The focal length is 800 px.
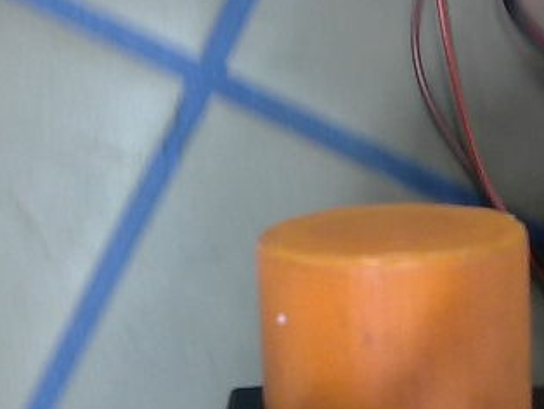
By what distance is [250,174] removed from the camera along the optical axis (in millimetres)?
301

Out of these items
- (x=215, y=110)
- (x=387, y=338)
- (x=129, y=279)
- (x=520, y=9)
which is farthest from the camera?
(x=129, y=279)

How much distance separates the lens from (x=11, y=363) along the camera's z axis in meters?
0.336

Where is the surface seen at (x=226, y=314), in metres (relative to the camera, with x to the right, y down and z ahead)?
(-0.017, 0.042, 0.316)

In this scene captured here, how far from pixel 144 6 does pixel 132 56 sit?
19 millimetres

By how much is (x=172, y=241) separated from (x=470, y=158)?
117 millimetres

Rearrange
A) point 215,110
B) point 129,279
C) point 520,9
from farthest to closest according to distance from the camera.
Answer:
point 129,279, point 215,110, point 520,9

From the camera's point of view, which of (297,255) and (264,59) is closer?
(297,255)

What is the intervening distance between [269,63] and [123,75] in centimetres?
5.5

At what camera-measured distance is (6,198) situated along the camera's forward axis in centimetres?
31.8

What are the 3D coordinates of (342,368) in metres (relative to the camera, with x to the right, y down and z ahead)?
(0.011, 0.025, 0.126)

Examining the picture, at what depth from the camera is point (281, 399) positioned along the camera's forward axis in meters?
0.136

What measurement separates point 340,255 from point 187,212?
18.8cm

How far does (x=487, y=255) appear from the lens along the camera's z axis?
4.92 inches

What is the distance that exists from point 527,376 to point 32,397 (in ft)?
0.822

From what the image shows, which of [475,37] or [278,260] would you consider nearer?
[278,260]

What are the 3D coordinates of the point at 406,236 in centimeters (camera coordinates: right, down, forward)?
(2.3, 0.5, 13.6)

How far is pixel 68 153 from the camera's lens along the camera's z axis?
310 mm

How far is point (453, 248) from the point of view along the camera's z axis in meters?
0.125

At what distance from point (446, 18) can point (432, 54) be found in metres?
0.014

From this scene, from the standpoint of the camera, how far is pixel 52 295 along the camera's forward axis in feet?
1.069

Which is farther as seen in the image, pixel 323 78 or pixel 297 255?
pixel 323 78

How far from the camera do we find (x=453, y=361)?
124 mm
